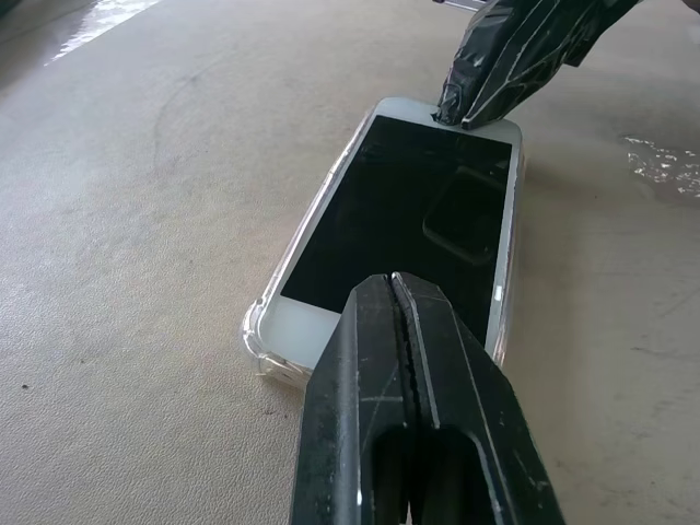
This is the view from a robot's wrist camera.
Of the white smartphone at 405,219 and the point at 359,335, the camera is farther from the white smartphone at 405,219.
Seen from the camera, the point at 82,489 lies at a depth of 0.092 m.
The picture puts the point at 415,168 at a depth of 0.151 m.
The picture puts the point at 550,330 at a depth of 0.128 m.
